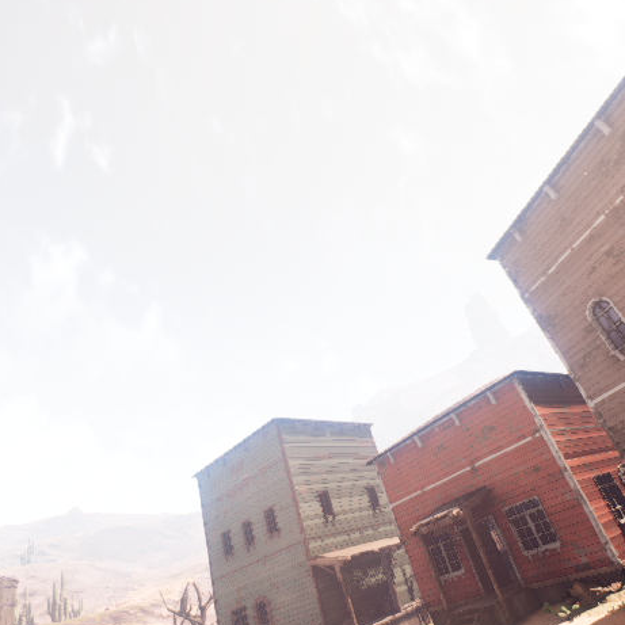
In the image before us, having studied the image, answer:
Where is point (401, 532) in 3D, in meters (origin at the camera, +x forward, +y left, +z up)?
(17.72, -3.84, -9.42)

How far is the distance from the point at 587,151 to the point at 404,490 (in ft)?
45.8

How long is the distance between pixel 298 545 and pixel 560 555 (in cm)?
1155

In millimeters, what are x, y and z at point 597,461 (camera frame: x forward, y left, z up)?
(14208, -9850, -5202)

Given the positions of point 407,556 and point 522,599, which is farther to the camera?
point 407,556

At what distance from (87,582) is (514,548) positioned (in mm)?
74102

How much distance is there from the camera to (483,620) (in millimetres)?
11941

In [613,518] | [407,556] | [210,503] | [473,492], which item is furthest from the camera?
[210,503]

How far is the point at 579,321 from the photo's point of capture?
12574 mm

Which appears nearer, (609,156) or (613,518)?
(609,156)

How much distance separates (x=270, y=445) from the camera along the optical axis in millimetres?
22846

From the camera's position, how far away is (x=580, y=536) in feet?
40.2

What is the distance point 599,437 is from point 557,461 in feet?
12.5

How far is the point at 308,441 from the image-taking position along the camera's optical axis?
77.8ft

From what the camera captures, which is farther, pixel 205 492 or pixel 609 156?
pixel 205 492

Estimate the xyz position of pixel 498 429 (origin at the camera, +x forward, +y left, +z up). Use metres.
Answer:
(14.88, -6.63, -4.21)

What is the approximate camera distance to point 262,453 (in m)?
23.1

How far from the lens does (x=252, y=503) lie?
22808 mm

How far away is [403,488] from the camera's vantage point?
59.0ft

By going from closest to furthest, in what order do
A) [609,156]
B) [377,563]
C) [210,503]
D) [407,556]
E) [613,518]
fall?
[609,156] < [613,518] < [407,556] < [377,563] < [210,503]

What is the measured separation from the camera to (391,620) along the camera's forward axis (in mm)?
17880

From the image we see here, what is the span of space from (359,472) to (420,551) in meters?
8.40

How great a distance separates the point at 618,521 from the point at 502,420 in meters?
4.40
